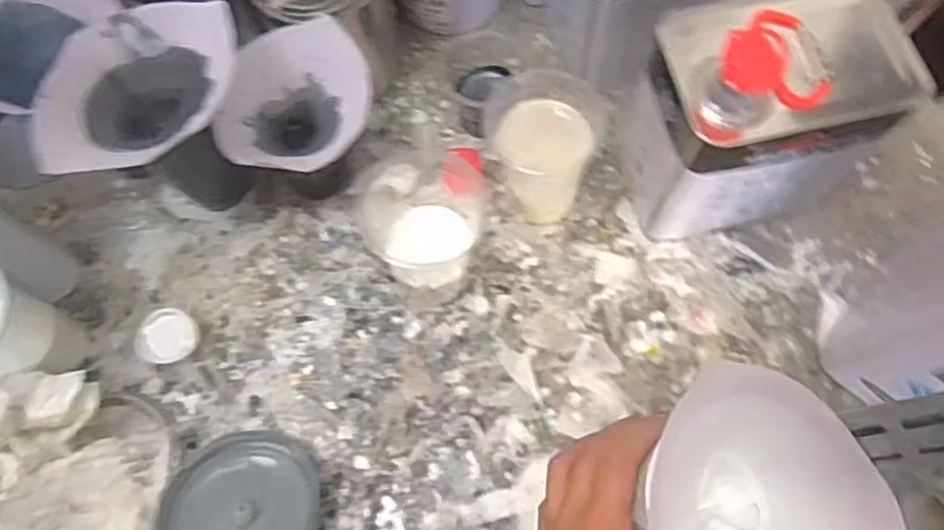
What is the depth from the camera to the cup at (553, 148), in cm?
56.6
